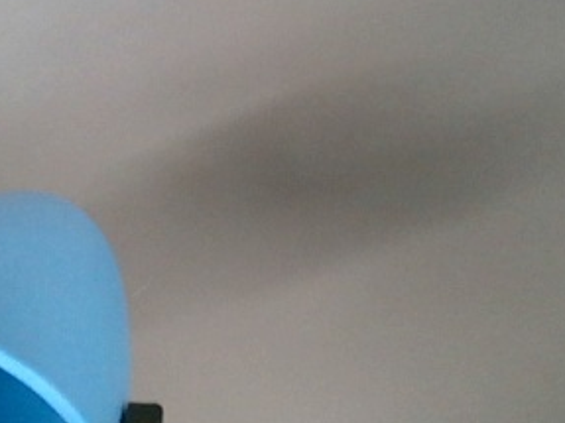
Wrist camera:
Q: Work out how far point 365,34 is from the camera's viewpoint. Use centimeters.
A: about 40.0 centimeters
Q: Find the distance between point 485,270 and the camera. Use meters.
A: about 0.452 meters
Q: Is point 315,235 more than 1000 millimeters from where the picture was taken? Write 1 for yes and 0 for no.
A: 0
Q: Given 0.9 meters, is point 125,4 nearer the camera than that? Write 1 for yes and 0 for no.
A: 1
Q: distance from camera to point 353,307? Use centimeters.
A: about 44.9 centimeters
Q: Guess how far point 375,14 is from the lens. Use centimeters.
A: about 39.8 centimeters
